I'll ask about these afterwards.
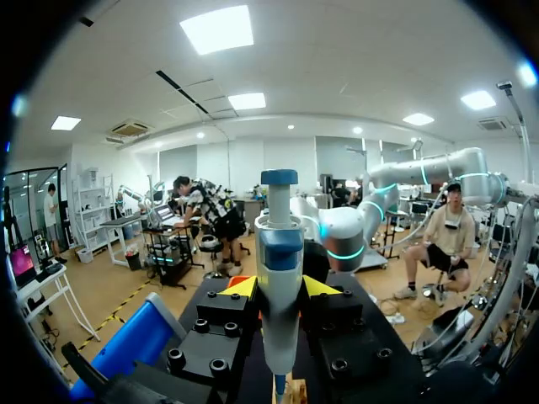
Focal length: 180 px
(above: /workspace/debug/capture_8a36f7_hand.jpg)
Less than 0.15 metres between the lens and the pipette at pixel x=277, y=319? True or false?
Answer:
true
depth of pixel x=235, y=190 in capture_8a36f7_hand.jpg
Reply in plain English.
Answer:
Its depth is about 5.3 metres.
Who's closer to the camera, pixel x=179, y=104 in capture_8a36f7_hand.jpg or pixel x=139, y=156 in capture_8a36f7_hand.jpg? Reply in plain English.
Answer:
Pixel x=179, y=104 in capture_8a36f7_hand.jpg.
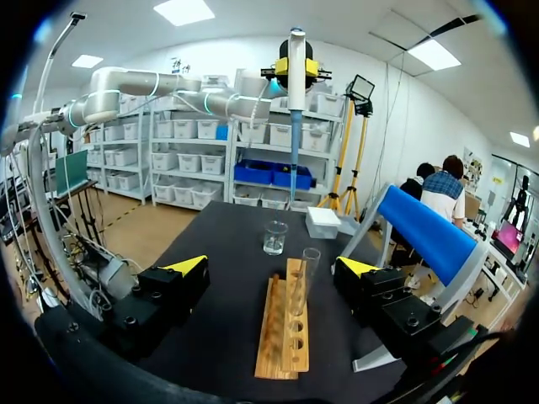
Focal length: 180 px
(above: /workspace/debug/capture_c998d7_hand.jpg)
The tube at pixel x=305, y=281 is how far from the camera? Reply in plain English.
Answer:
Its depth is about 0.2 metres.
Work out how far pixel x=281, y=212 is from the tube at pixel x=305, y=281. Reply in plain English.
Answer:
Estimated: 0.6 metres.
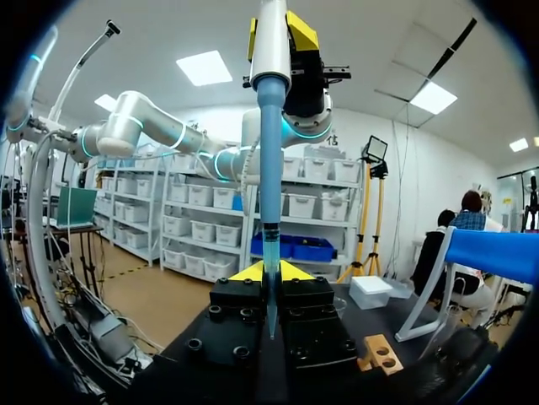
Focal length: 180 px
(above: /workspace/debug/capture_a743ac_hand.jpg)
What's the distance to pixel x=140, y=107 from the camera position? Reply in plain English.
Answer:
0.3 metres or so.
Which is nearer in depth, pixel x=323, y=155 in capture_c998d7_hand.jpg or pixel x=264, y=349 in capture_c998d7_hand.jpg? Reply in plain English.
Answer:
It's pixel x=264, y=349 in capture_c998d7_hand.jpg.
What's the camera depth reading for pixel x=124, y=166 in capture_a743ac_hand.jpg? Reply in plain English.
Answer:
About 2.4 metres.
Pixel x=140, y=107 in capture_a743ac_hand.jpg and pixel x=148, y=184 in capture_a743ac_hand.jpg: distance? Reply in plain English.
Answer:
The distance is about 2.2 metres.
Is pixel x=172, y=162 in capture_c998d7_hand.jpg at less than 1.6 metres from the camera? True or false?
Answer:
false
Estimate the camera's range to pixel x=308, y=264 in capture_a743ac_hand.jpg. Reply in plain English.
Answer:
2.0 metres from the camera.
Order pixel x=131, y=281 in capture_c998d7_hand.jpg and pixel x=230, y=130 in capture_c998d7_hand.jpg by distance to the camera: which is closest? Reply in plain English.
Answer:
Pixel x=131, y=281 in capture_c998d7_hand.jpg.
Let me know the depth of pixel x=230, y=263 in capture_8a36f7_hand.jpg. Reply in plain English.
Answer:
The depth is 2.5 metres.
